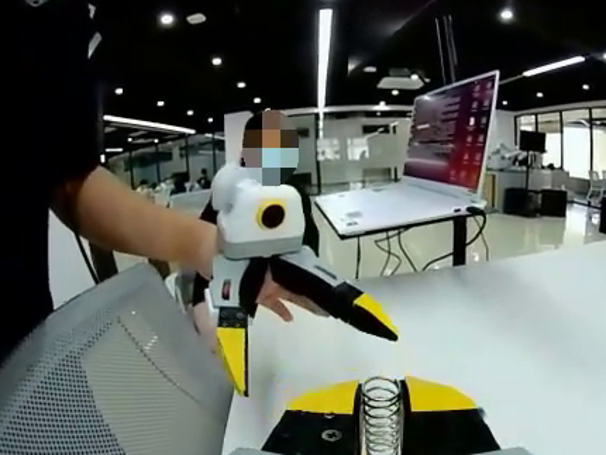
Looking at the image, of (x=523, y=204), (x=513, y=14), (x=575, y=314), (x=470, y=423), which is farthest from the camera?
(x=523, y=204)

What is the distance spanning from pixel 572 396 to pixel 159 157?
658.1 cm

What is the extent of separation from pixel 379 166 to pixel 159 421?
5.134 m

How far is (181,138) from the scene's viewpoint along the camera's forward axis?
5657 mm

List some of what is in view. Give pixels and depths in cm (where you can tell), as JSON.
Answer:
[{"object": "laptop", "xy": [416, 152], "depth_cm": 68.8}, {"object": "grey mesh chair", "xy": [92, 399]}, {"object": "spring", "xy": [382, 420], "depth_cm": 9.5}]

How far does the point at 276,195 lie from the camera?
0.255 meters

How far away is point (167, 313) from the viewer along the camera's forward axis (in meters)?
0.297

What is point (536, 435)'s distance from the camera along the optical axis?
0.497 feet

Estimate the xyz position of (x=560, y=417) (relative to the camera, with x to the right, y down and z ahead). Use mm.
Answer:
(228, 179, 156)

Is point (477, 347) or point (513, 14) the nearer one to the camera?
point (477, 347)

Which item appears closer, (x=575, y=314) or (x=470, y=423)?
(x=470, y=423)

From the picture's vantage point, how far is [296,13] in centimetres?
279.6

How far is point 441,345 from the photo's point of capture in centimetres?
32.6

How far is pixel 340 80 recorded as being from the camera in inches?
193.71

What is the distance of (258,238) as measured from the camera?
0.258 meters

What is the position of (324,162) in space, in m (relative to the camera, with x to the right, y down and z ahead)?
(0.358, -1.140, 5.179)

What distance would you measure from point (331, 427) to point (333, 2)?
137.72 inches

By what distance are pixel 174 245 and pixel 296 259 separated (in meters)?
0.150
